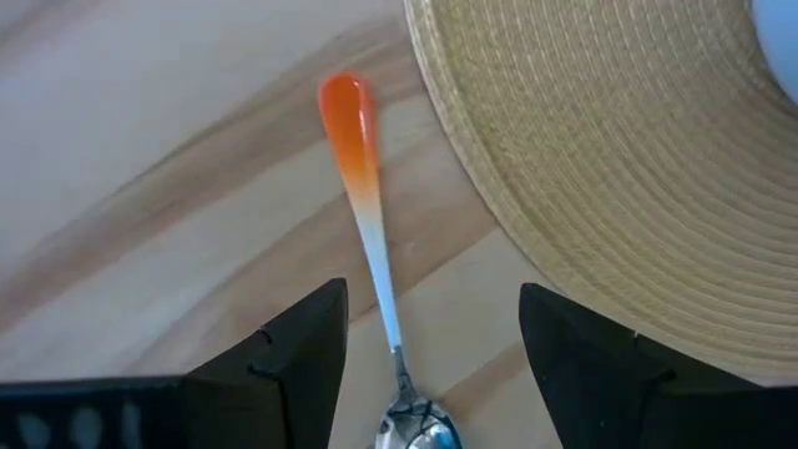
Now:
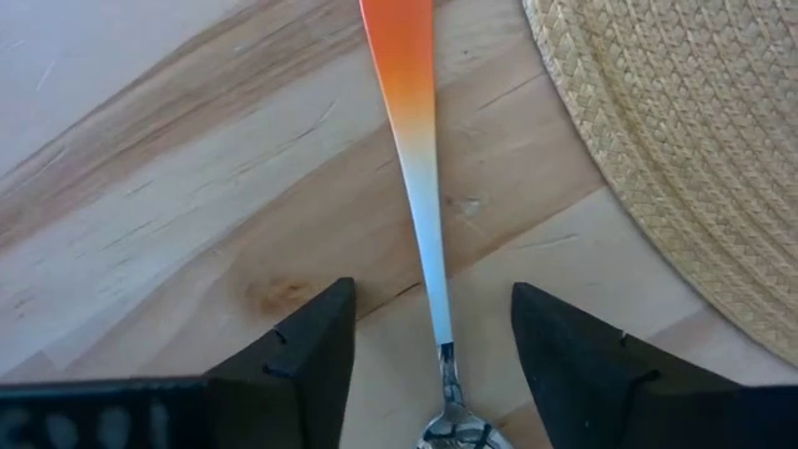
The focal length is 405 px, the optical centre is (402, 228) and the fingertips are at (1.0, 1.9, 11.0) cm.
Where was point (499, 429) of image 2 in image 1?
[438, 403]
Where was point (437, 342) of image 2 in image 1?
[390, 345]
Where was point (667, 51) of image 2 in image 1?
[530, 135]
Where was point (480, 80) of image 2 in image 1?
[408, 159]
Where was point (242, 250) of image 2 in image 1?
[236, 295]
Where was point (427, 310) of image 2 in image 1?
[381, 322]
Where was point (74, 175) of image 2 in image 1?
[97, 243]
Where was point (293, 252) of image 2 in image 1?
[278, 291]
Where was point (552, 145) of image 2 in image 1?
[462, 201]
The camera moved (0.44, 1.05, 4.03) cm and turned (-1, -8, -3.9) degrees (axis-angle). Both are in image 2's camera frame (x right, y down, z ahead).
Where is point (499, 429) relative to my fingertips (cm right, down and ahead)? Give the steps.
Same point in image 1: (438, 403)
Lens distortion: small, but the shift is too small to rely on once the turn is undone
Depth by eye ≈ 11.6 cm
Right of the camera = (x − centre x) × depth / focal length = (499 − 402) × 11.6 / 405 = 2.8 cm
Down from the camera = (y − centre y) × depth / focal length = (429 − 228) × 11.6 / 405 = 5.8 cm
Offset = (right, down, depth) − fingertips = (2.8, 5.8, 11.6) − (1.0, 1.9, 11.0) = (1.8, 3.9, 0.6) cm
Between the fingers? no
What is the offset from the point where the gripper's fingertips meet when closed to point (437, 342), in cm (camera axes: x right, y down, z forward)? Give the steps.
Same point in image 1: (390, 345)
Lens distortion: small
Corrected for the turn = (390, 345) rotated by (1, 8, 3.9) degrees = (439, 339)
Disparity in y = 339 − 342 = -3 px, too small to triangulate
Depth by eye ≈ 11.0 cm
Right of the camera = (x − centre x) × depth / focal length = (437 − 402) × 11.0 / 405 = 1.0 cm
Down from the camera = (y − centre y) × depth / focal length = (342 − 228) × 11.0 / 405 = 3.1 cm
Offset = (right, down, depth) − fingertips = (1.0, 3.1, 11.0) − (1.0, 1.9, 11.0) = (0.0, 1.2, 0.0) cm
Between the fingers? maybe
